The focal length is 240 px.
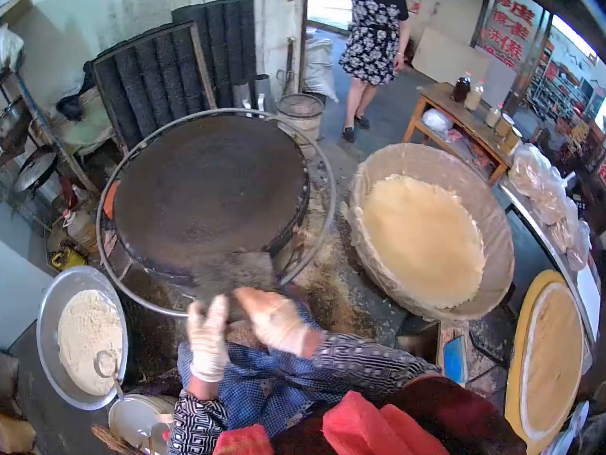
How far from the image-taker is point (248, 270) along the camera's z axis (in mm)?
530

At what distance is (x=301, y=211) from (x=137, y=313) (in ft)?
3.02

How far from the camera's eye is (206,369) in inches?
11.84

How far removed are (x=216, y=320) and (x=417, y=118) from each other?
1196mm

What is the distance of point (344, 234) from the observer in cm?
122.9

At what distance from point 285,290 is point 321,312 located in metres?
0.19

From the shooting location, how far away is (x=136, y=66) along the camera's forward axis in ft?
2.61

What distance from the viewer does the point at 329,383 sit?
418 mm

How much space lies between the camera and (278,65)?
49.42 inches

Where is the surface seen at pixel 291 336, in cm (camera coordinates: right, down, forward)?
(-1.8, 18.9, 39.4)

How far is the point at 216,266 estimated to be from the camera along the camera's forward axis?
0.50 meters

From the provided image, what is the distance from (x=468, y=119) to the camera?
86.2 centimetres

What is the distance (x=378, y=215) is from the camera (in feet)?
3.46

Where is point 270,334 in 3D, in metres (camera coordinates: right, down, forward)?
(-0.054, 0.184, 0.391)

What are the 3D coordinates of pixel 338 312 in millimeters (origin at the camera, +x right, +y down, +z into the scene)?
(159, 376, 1030)
